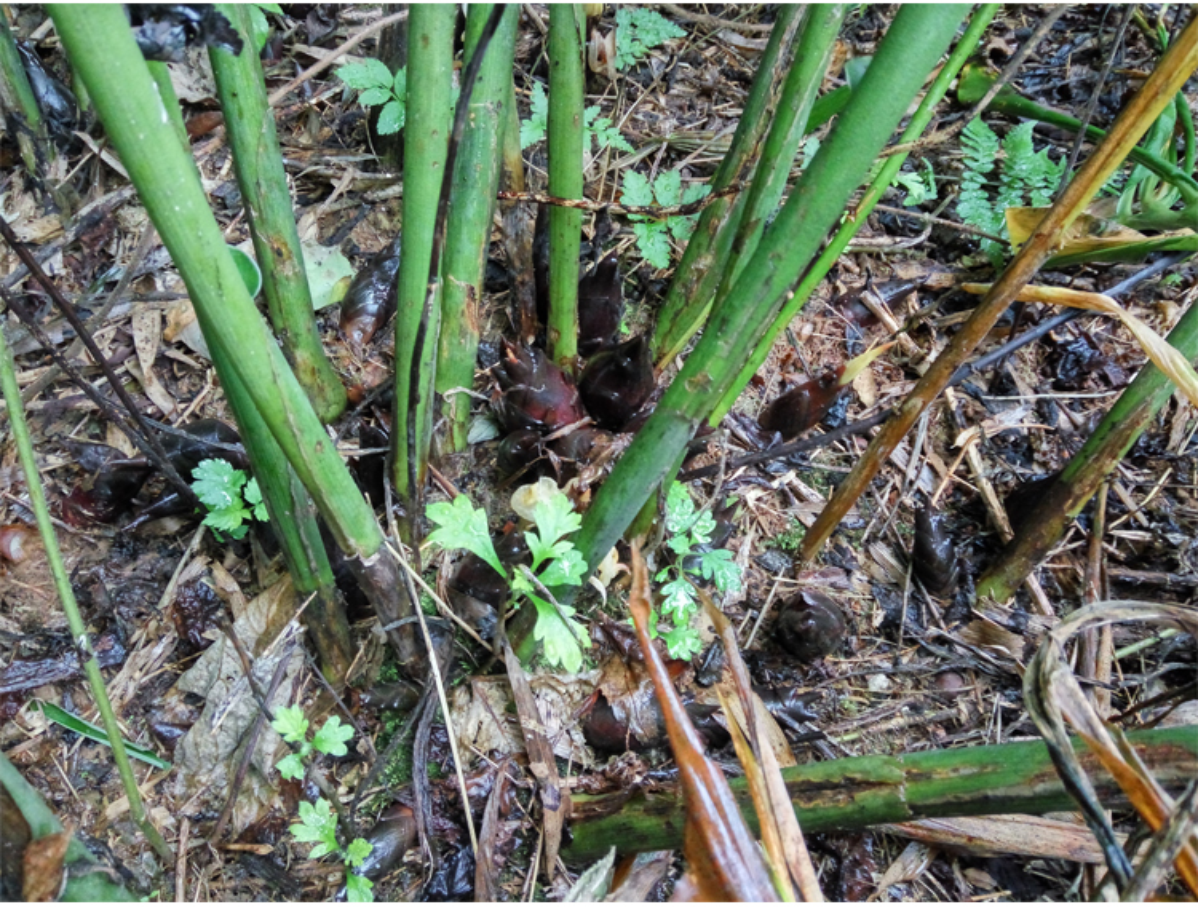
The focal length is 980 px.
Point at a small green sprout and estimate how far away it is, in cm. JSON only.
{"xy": [227, 497], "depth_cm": 49.5}
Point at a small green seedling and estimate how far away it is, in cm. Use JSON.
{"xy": [321, 808], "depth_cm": 45.2}
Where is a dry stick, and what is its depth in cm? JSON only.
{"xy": [952, 382], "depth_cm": 53.0}
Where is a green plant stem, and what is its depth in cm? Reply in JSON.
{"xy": [293, 527], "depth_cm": 45.0}
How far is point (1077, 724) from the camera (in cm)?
32.5
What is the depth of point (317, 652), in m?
0.52
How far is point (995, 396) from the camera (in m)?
0.67
